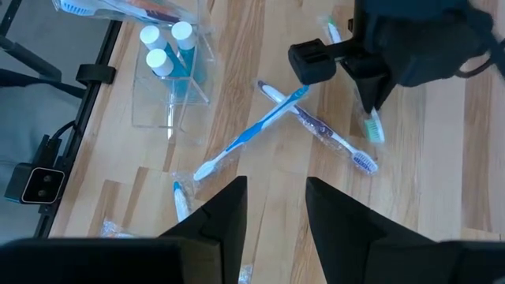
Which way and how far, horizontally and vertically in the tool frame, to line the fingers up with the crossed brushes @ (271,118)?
right by 0.013 m, down by 0.029 m
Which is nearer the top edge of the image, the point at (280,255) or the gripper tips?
the gripper tips
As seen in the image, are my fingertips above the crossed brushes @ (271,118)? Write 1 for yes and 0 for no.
0
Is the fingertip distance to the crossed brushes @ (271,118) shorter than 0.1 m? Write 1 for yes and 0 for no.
0
